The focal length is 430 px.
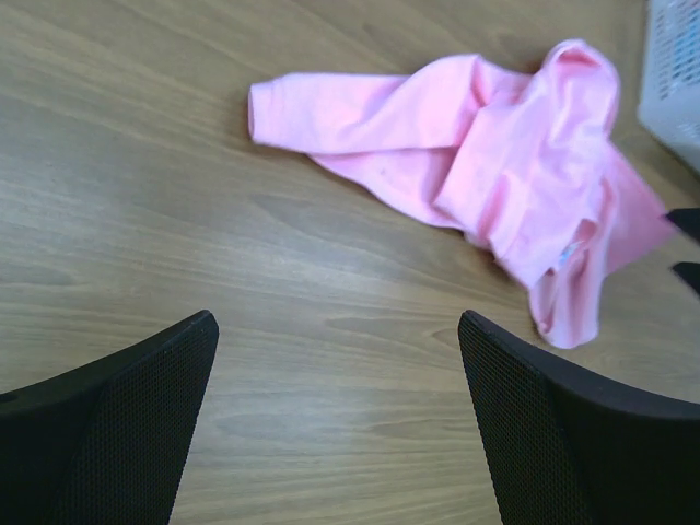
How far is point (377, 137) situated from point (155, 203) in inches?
5.93

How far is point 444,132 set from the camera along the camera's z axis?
12.72 inches

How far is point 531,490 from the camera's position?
0.298 ft

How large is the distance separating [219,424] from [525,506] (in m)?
0.199

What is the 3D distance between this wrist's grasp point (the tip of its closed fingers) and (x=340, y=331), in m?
0.148

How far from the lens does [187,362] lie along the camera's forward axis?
125 millimetres

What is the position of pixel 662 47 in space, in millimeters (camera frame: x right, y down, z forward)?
(381, -271, 521)

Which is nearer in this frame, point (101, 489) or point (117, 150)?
point (101, 489)

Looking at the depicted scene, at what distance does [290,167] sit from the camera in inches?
10.87

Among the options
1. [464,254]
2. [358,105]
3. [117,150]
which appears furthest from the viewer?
[464,254]

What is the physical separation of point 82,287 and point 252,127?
124mm

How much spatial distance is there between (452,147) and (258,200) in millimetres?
166

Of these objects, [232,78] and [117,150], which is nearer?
[117,150]

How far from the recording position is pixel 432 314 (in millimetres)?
342

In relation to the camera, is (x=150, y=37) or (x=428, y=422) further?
(x=428, y=422)

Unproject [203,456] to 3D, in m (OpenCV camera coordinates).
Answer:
(-0.086, 0.109, 0.245)

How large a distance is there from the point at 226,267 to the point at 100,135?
0.095 m

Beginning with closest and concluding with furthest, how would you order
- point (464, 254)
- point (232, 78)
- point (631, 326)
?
point (232, 78) → point (464, 254) → point (631, 326)

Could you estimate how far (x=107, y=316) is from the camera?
21.9cm

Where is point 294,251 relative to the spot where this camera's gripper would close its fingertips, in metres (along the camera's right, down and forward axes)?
(-0.031, -0.030, 0.128)

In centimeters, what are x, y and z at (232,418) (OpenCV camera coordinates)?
(-7.2, 9.0, 25.4)

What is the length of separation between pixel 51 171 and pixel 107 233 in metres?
0.038

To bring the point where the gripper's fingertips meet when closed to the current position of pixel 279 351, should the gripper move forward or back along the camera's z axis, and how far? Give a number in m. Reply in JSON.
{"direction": "forward", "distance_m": 0.122}

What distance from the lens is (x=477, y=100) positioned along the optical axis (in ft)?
1.133

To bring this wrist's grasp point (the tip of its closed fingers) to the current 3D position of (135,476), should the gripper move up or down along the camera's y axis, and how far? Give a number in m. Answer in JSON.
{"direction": "down", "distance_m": 0.028}

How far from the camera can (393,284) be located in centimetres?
32.1

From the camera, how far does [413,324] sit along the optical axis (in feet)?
1.086
